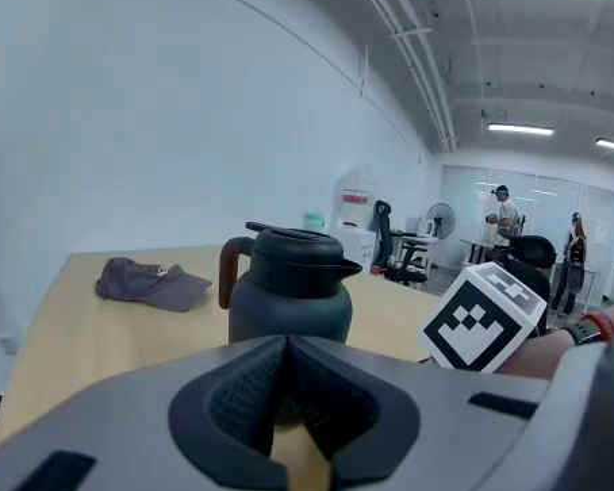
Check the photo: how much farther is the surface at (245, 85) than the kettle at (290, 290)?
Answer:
roughly 717 mm
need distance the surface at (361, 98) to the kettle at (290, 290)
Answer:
roughly 2245 mm
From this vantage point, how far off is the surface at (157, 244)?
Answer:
roughly 787 mm
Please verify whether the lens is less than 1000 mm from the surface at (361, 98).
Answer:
no
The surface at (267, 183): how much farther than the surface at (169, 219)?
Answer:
roughly 367 mm
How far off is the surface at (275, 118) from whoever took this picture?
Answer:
roughly 1100 mm
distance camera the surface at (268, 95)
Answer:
roughly 1020 mm
